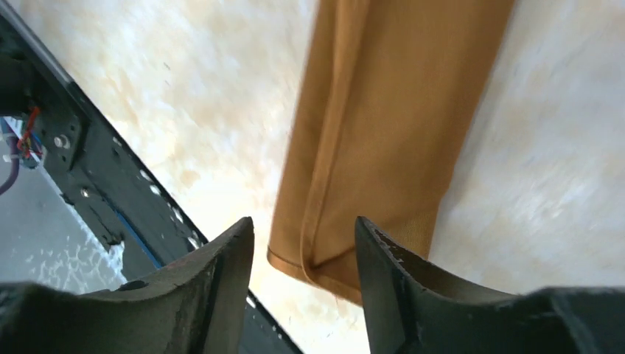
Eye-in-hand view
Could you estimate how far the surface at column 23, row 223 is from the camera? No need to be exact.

41 centimetres

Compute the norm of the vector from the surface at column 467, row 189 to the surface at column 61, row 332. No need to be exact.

17 centimetres

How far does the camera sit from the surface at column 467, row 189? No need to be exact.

16 centimetres

